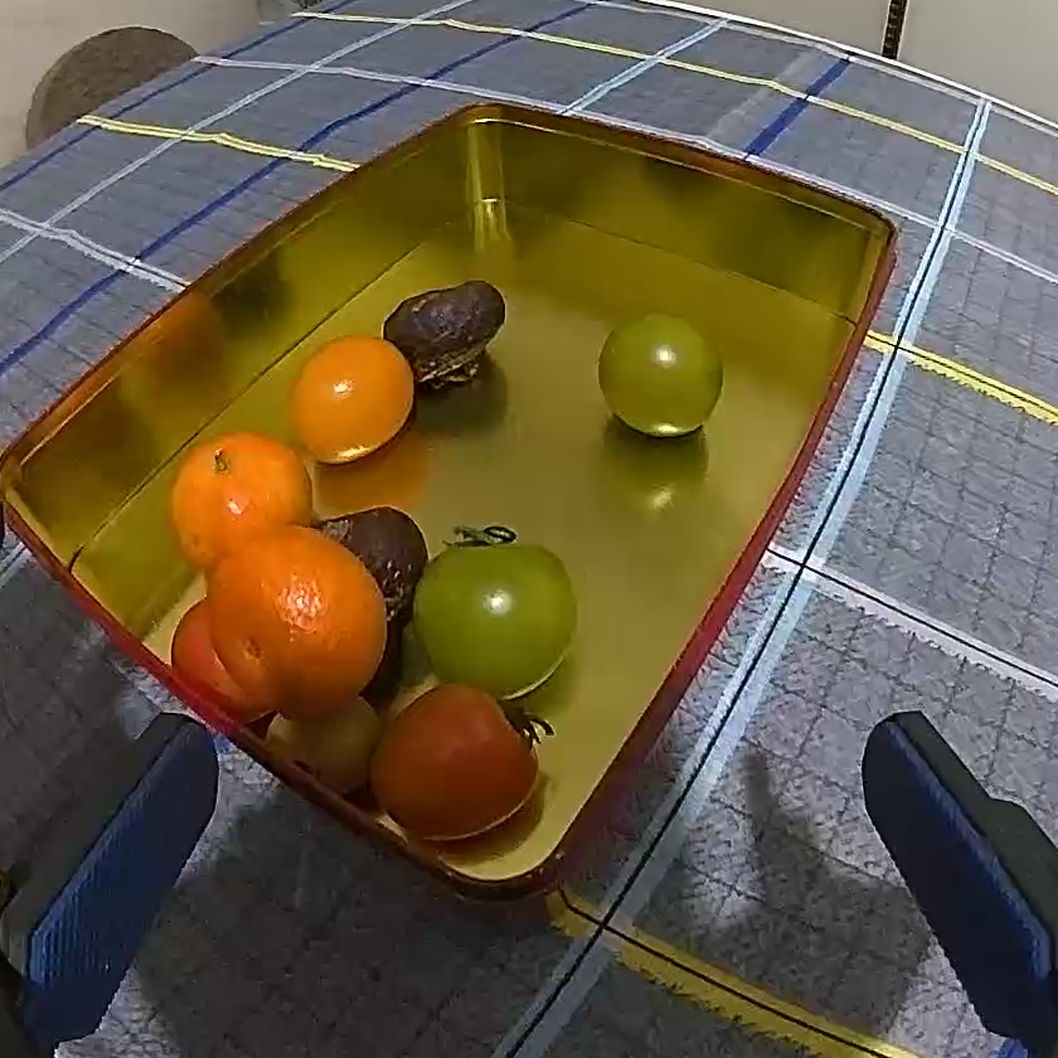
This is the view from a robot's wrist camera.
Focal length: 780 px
Told to pick the object farther left in the photo, which should the robot choose: the dark avocado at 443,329 or the green tomato at 660,369?
the dark avocado
Which way do you tap the dark avocado, right or left in this view, to open the gap between it and the green tomato at 660,369?
left
